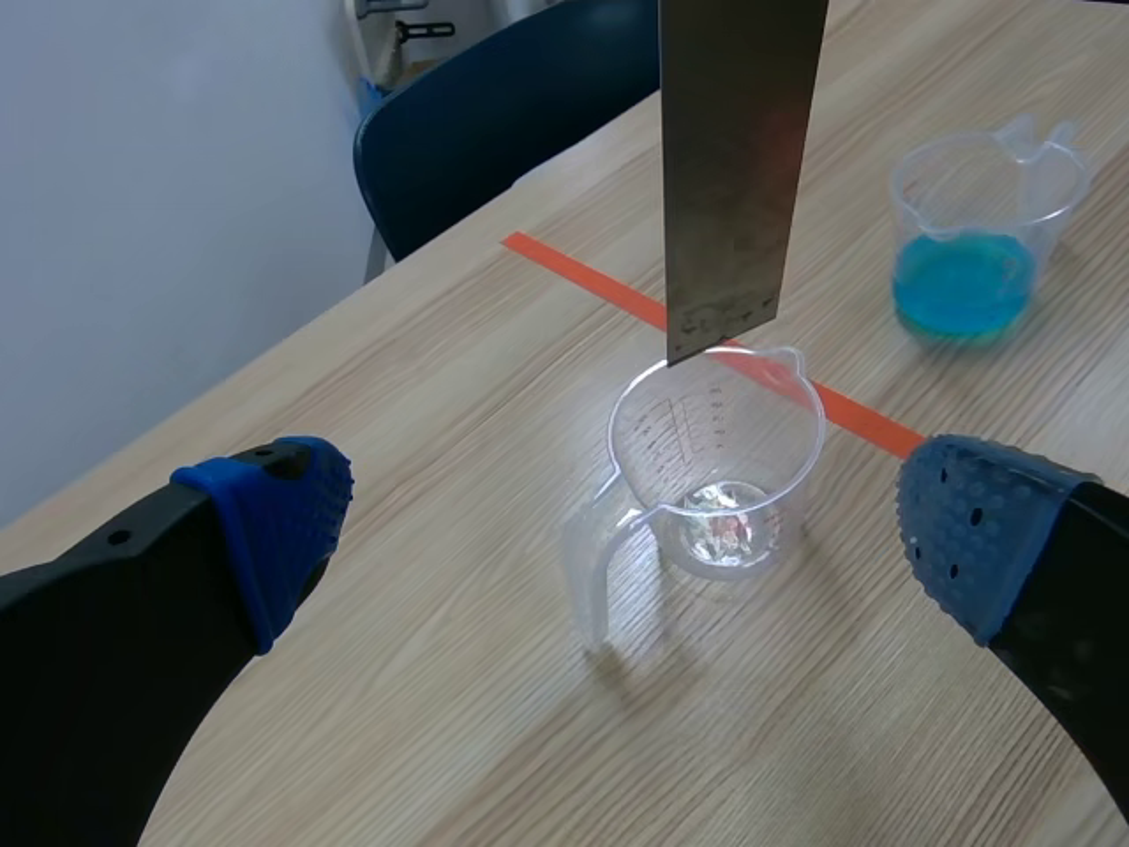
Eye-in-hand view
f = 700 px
how big is the blue-liquid cup at (985, 202) lengthwise
A) 5cm B) 3cm C) 1cm D) 11cm
D) 11cm
